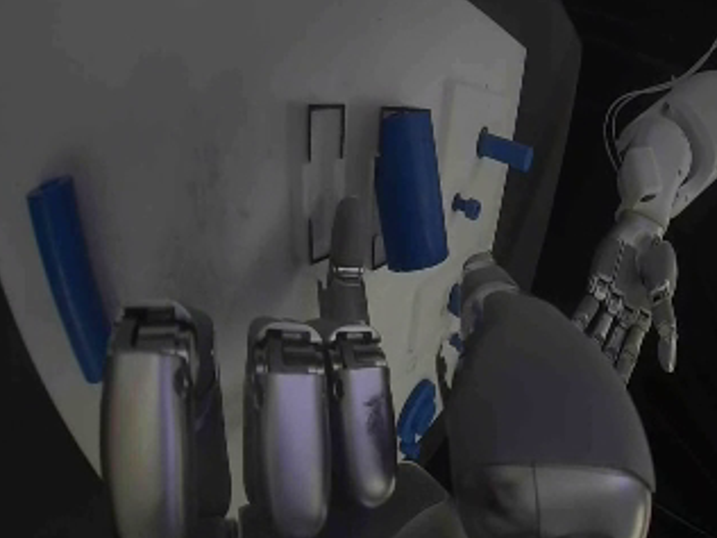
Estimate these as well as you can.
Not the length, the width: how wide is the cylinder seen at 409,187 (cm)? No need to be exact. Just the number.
3
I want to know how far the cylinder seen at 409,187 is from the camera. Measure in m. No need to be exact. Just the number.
0.14
